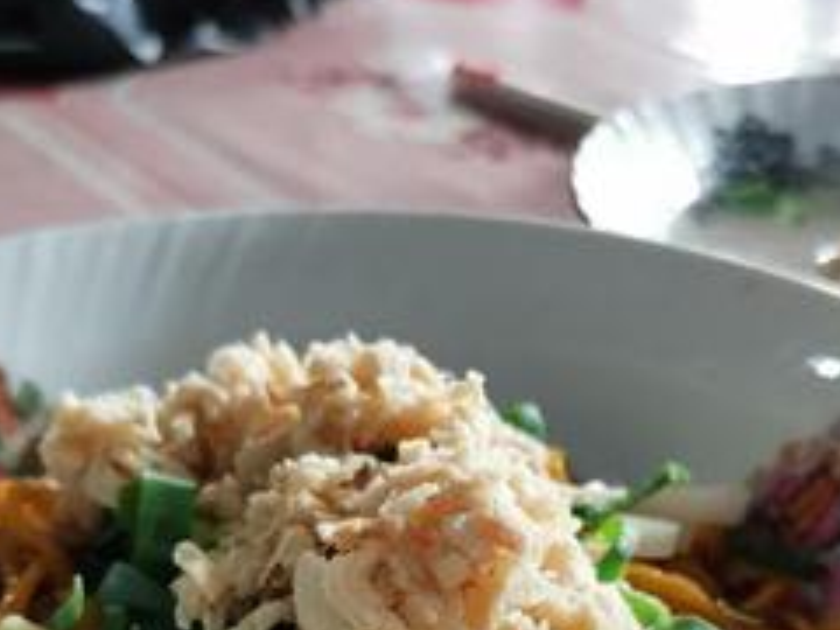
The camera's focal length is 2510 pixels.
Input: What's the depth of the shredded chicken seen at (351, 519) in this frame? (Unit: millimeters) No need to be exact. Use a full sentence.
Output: In this image, the depth of the shredded chicken seen at (351, 519) is roughly 334 mm.
